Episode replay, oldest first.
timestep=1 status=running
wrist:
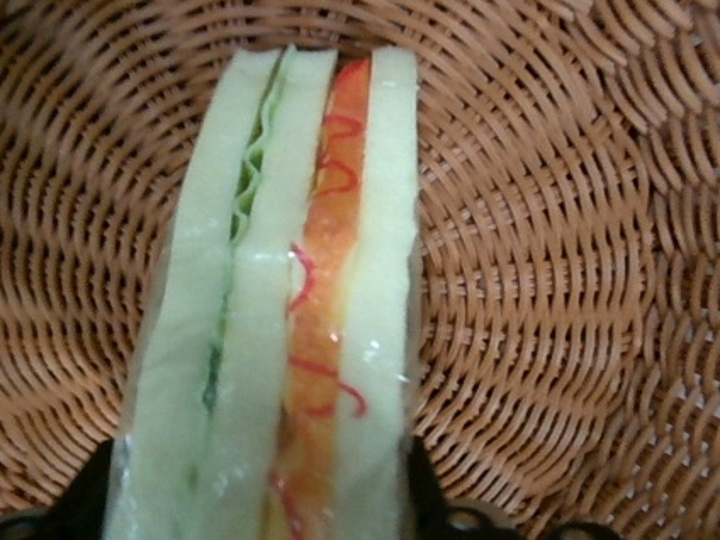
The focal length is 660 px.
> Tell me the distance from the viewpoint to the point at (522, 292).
200 mm.
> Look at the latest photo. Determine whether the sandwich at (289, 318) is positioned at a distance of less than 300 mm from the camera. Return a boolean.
True
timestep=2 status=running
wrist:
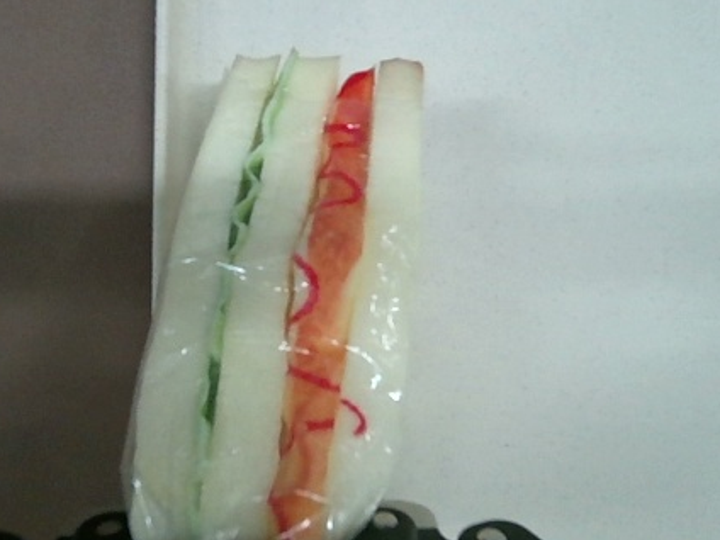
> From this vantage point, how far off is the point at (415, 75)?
142 mm.
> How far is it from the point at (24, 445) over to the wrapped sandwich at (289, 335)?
143 mm.
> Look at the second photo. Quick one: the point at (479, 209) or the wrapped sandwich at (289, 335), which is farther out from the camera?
The point at (479, 209).
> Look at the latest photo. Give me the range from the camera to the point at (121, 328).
209 mm.
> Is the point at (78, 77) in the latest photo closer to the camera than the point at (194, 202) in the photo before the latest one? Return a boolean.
False
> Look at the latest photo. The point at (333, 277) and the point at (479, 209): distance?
107 mm.
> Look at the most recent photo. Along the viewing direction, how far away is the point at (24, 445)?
212 mm.
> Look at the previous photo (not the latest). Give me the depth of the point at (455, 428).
212 mm.
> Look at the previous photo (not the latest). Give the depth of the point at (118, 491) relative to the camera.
121 mm.
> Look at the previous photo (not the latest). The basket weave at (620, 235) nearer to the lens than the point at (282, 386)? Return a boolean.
False
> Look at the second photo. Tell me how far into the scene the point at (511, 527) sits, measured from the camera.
116 mm.
